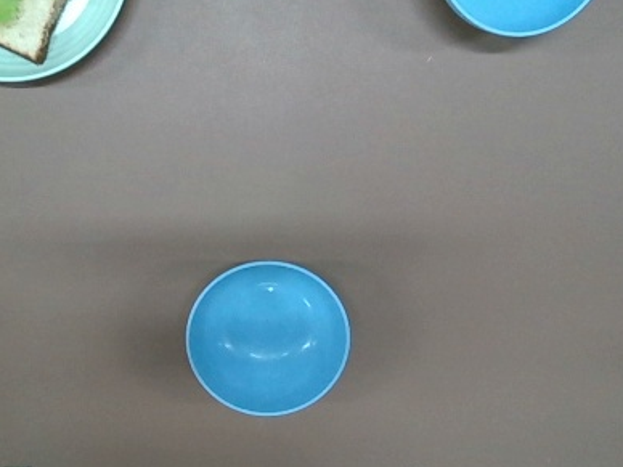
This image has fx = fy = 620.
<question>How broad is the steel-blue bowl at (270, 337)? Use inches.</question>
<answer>5.4</answer>
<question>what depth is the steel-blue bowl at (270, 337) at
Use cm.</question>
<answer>55.5</answer>
